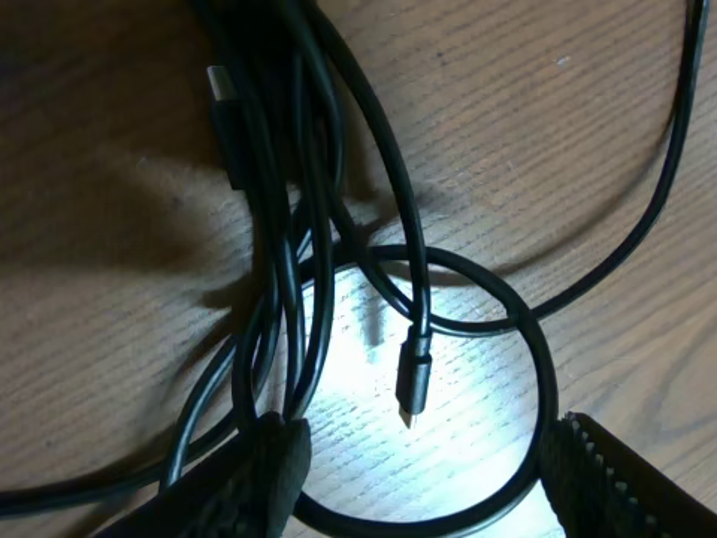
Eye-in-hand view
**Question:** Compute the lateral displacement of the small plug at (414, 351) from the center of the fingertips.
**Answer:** 0.2cm left

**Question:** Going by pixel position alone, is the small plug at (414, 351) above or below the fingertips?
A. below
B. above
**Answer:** B

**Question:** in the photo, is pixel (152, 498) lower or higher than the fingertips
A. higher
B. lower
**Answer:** B

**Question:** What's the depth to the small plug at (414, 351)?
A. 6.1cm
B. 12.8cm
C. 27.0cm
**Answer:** B

